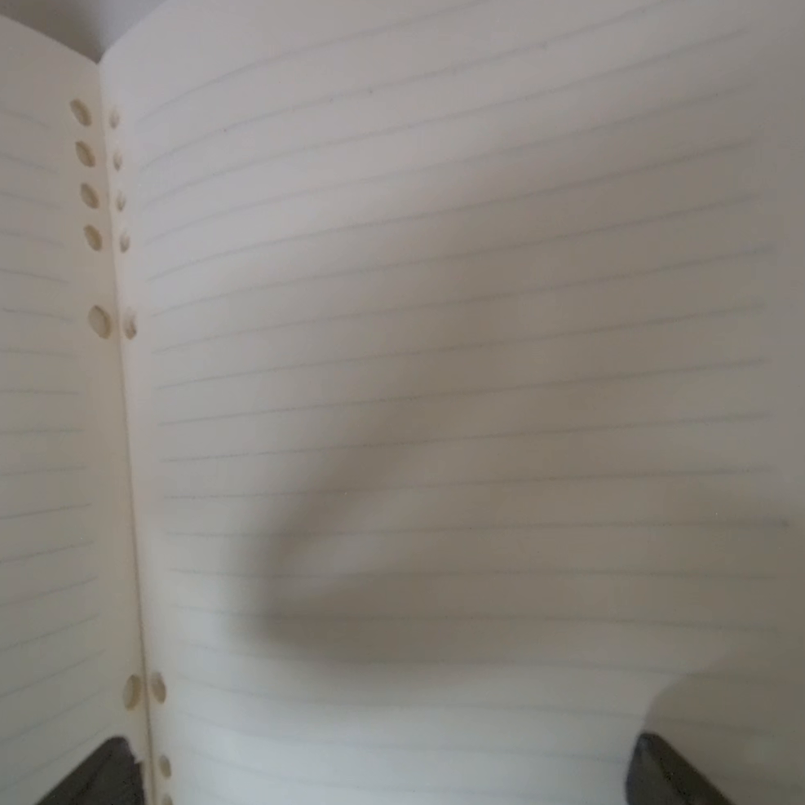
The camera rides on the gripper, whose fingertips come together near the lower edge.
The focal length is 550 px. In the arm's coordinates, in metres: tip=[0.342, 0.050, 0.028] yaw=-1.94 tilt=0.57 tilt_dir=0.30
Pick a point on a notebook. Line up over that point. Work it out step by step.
Notebook: pixel (248, 395)
Going straight down, the gripper lands at: (407, 715)
Gap right in the image: about -0.037 m
Gap up in the image: about 0.064 m
Image right, in the arm's axes = (cos(yaw), sin(yaw)) = (cos(-1.94), sin(-1.94)) = (-0.361, -0.933)
Image up, in the arm's axes = (-sin(yaw), cos(yaw)) = (0.933, -0.361)
Move = gap right * image right + gap up * image up = -0.037 * (-0.361, -0.933) + 0.064 * (0.933, -0.361) = (0.073, 0.011) m
New position = tip + move = (0.342, 0.050) + (0.073, 0.011) = (0.415, 0.061) m
Length of the move = sqrt(0.073^2 + 0.011^2) = 0.074 m
Already lined up (within 0.02 m)? 0.074 >= 0.02, so no
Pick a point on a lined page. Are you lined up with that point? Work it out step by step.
Lined page: pixel (482, 267)
Going straight down, the gripper lands at: (407, 715)
Gap right in the image: about 0.016 m
Gap up in the image: about 0.086 m
Image right, in the arm's axes = (cos(yaw), sin(yaw)) = (cos(-1.94), sin(-1.94)) = (-0.361, -0.933)
Image up, in the arm's axes = (-sin(yaw), cos(yaw)) = (0.933, -0.361)
Move = gap right * image right + gap up * image up = 0.016 * (-0.361, -0.933) + 0.086 * (0.933, -0.361) = (0.074, -0.046) m
New position = tip + move = (0.342, 0.050) + (0.074, -0.046) = (0.416, 0.004) m
Length of the move = sqrt(0.074^2 + (-0.046)^2) = 0.087 m
Lined up (within 0.02 m)? 0.087 >= 0.02, so no
